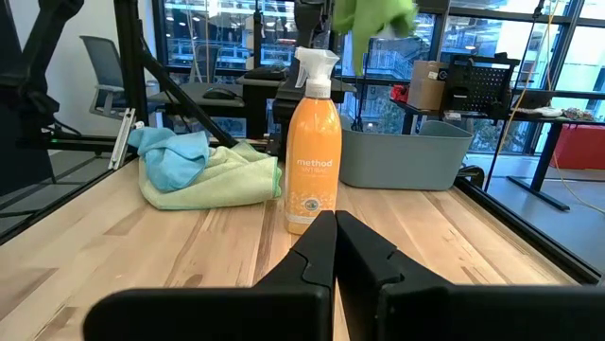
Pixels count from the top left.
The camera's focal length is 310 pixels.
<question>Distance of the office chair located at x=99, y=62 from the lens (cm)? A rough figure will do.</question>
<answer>303</answer>
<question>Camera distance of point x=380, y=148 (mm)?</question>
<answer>579</answer>
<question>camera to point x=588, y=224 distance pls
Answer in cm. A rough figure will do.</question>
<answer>251</answer>
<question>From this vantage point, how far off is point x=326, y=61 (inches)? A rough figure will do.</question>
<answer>15</answer>
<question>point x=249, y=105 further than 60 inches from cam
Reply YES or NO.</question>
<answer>NO.</answer>
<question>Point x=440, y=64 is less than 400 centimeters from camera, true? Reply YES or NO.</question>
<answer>YES.</answer>
